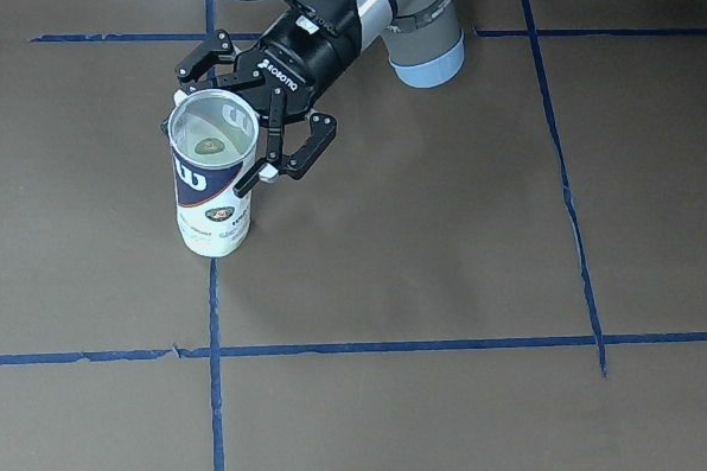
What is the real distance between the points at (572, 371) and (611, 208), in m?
0.203
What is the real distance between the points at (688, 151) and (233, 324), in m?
0.575
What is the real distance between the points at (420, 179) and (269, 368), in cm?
28.1
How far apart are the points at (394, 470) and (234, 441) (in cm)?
15.7
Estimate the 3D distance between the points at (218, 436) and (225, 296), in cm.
14.5
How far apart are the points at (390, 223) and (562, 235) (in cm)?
19.1
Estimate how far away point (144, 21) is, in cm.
100.5
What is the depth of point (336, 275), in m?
0.874
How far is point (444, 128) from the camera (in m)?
0.961
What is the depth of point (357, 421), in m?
0.810
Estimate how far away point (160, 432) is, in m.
0.799
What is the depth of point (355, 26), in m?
0.719
